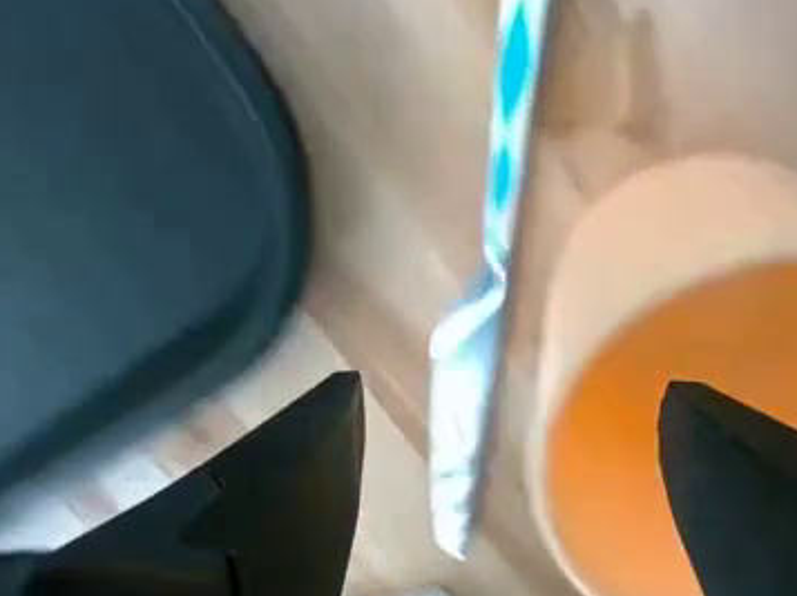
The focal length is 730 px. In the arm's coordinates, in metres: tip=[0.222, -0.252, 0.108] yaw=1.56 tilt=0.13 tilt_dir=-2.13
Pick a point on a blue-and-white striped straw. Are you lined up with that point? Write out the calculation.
Blue-and-white striped straw: pixel (494, 206)
Going straight down, the gripper lands at: (522, 248)
Error right in the picture ≈ -0.008 m
Error up in the picture ≈ 0.012 m
Picture right, in the arm's axes = (cos(yaw), sin(yaw)) = (cos(1.56), sin(1.56)) = (0.011, 1.000)
Picture up, in the arm's axes = (-sin(yaw), cos(yaw)) = (-1.000, 0.011)
Move = error right × picture right + error up × picture up = -0.008 × (0.011, 1.000) + 0.012 × (-1.000, 0.011) = (-0.012, -0.008) m
Target = tip + move = (0.222, -0.252) + (-0.012, -0.008) = (0.210, -0.260) m
Length of the move = √((-0.012)² + (-0.008)²) = 0.014 m
Lined up (within 0.02 m)? 0.014 < 0.02, so yes
